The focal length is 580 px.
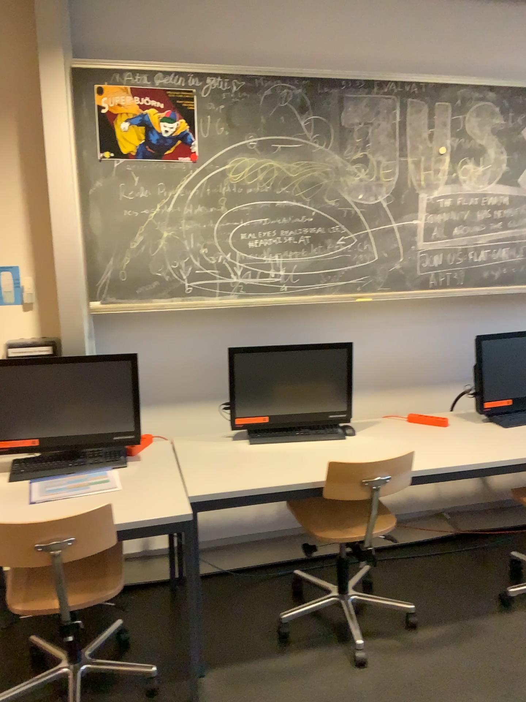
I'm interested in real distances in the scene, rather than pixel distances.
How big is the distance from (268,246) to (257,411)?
763mm

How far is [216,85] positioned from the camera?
255cm

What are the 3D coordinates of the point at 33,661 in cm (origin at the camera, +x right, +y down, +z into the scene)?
(-89, 123, 226)

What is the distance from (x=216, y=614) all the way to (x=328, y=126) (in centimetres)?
226

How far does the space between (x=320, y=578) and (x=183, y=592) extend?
33.2 inches

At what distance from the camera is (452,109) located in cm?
281

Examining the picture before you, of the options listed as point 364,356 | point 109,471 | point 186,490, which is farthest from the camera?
point 364,356

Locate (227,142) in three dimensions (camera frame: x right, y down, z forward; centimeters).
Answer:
(-15, -89, 259)

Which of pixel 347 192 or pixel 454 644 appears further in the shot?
pixel 347 192

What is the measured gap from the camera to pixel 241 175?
2627mm

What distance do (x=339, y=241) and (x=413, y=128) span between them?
0.64 m

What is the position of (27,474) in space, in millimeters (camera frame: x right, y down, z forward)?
(-921, 514, 2289)

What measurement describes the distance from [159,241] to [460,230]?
4.90 ft

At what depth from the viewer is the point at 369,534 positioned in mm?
2387

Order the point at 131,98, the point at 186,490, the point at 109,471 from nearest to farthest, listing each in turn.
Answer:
the point at 186,490 < the point at 109,471 < the point at 131,98

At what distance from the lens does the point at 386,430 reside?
276 cm

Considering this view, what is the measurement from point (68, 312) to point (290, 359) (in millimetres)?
997

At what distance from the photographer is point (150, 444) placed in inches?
102

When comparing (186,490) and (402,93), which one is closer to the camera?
(186,490)

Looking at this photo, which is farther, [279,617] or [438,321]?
[438,321]

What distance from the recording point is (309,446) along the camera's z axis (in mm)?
2482

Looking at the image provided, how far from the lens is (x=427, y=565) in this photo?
2.91m

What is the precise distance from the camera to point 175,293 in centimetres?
263
